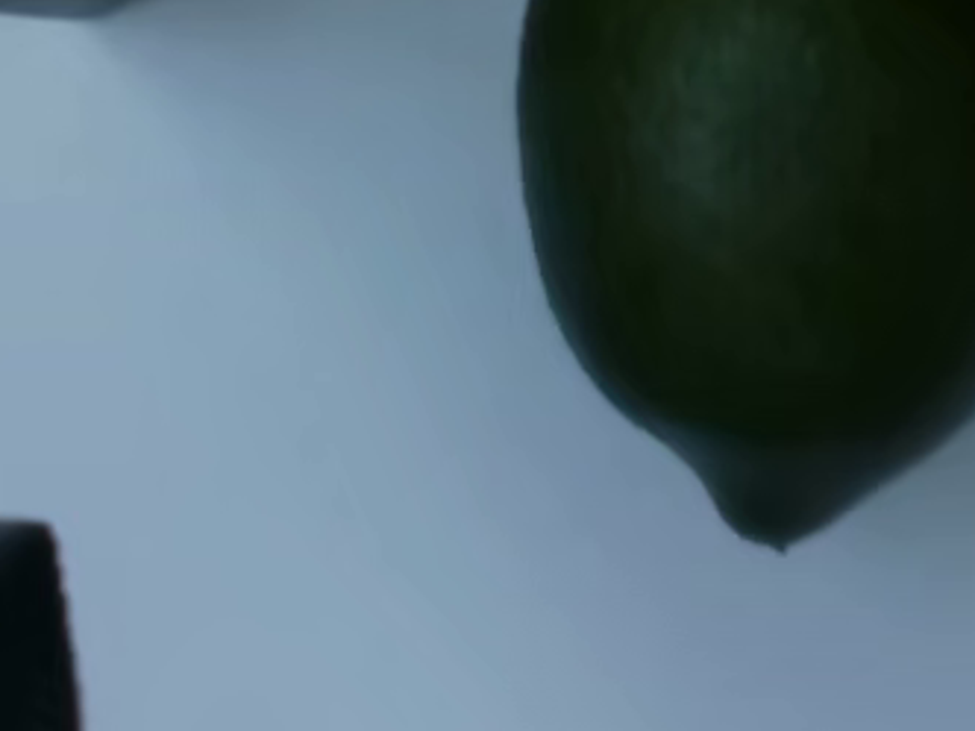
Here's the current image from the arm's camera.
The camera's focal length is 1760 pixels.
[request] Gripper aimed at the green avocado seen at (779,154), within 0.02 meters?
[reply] yes
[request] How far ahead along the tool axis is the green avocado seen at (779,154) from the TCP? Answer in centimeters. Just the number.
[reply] 6.3
